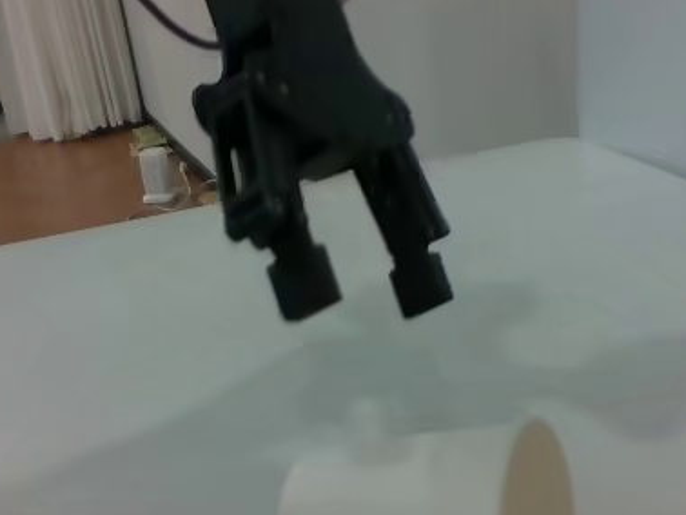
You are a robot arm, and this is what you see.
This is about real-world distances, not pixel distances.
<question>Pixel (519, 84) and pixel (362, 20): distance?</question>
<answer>44.5cm</answer>
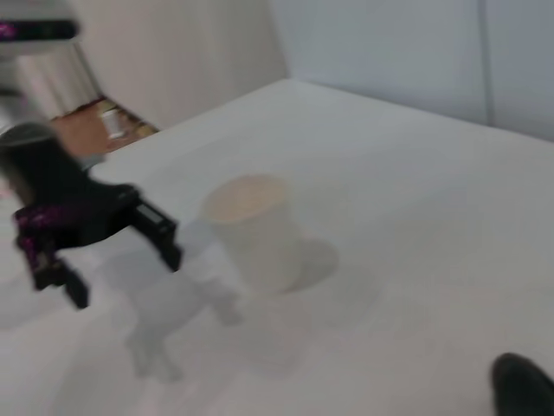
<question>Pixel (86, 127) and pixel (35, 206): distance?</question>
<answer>270.8cm</answer>
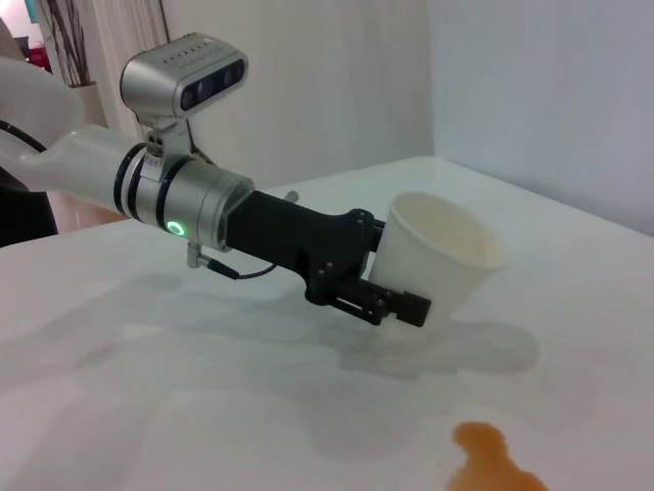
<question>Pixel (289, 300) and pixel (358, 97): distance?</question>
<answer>97.4cm</answer>
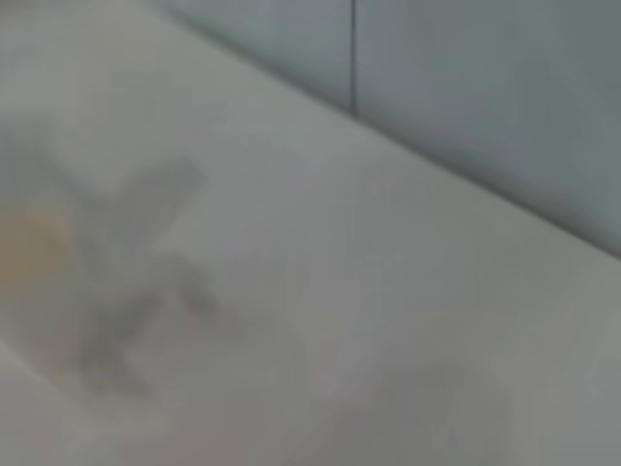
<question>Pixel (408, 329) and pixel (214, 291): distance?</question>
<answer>13.2cm</answer>
